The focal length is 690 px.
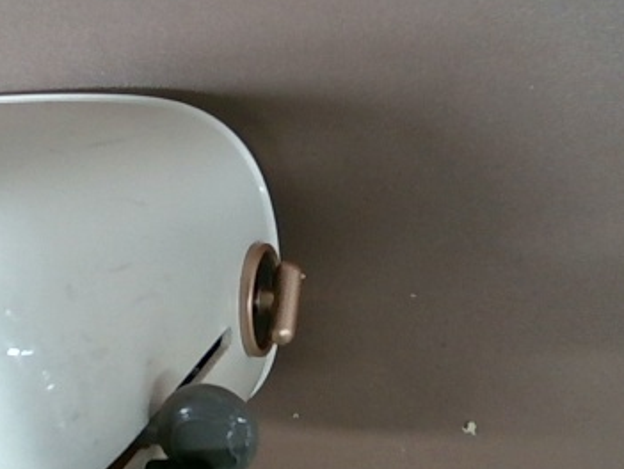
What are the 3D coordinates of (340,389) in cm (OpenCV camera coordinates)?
(1.1, 6.6, 29.0)

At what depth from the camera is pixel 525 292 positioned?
262mm

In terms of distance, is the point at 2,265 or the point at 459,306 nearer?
the point at 2,265

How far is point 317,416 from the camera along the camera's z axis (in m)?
0.30

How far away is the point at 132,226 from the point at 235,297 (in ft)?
0.19

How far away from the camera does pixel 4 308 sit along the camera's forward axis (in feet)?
0.42

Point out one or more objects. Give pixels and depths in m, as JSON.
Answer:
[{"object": "tan dial", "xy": [274, 301], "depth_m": 0.237}, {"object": "round grey toaster button", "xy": [207, 434], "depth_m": 0.147}]

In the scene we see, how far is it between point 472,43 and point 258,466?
0.656ft

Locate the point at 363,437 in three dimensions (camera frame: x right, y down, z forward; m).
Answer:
(0.021, 0.087, 0.294)

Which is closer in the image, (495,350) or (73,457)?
(73,457)

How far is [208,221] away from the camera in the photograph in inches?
8.10

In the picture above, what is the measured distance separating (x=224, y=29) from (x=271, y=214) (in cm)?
7.2

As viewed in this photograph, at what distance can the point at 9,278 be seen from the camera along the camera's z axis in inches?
5.20

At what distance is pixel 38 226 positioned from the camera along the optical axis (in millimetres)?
144

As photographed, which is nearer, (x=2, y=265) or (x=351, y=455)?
(x=2, y=265)

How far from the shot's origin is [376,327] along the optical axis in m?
0.28

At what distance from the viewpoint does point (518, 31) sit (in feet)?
0.78

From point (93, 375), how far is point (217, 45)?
6.17 inches
